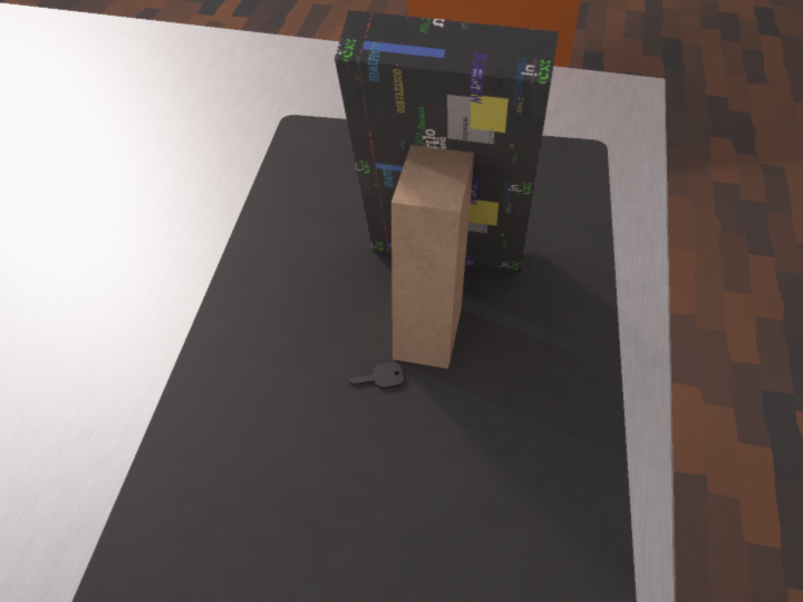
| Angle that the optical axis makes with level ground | 47 degrees |
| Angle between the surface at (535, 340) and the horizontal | 0 degrees |
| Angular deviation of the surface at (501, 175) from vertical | 19 degrees |
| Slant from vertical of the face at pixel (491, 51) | 71 degrees |
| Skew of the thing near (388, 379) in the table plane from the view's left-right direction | 11 degrees |
